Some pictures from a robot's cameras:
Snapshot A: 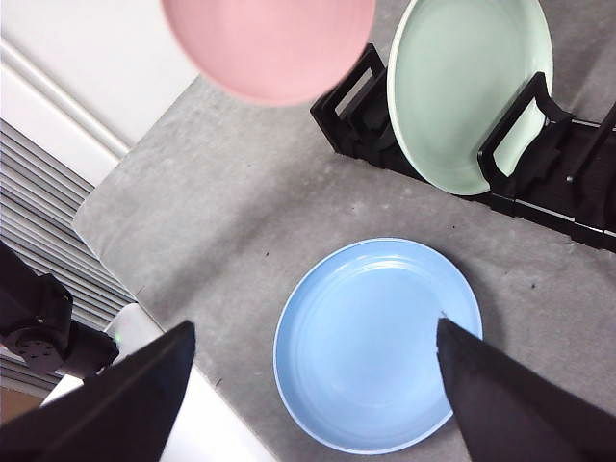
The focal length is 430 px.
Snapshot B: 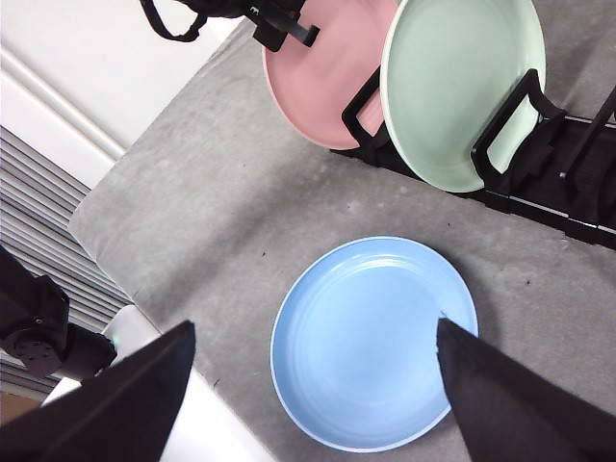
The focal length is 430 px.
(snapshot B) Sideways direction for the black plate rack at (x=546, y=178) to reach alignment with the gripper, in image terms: left.
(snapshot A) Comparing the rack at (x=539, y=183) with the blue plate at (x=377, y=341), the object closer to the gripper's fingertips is the blue plate.
